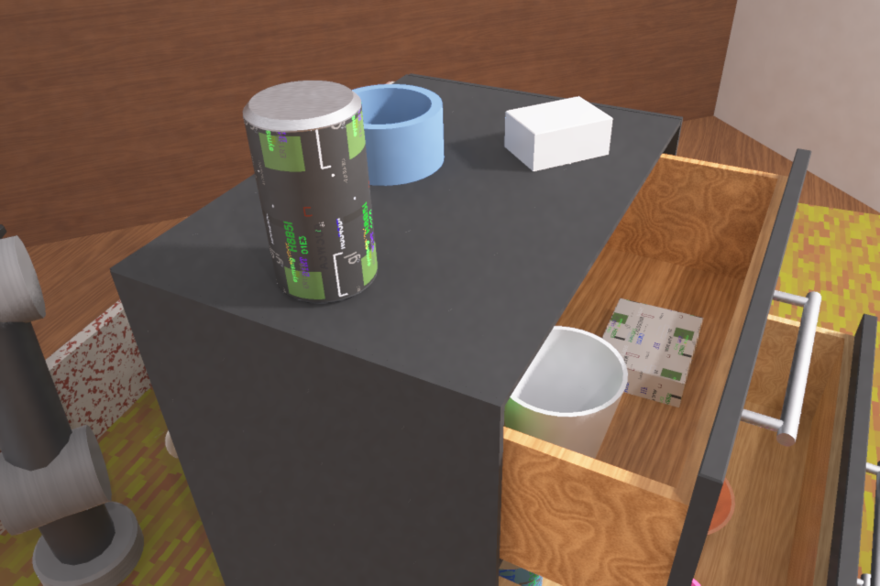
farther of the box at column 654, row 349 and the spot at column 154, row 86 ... the spot at column 154, row 86
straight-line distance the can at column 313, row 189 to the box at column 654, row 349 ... 32.4 centimeters
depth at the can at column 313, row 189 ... 40.2 centimeters
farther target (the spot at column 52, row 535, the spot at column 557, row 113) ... the spot at column 52, row 535
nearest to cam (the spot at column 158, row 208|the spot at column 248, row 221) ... the spot at column 248, row 221
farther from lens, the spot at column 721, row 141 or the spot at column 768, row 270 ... the spot at column 721, row 141
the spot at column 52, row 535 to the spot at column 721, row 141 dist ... 342.9 centimeters
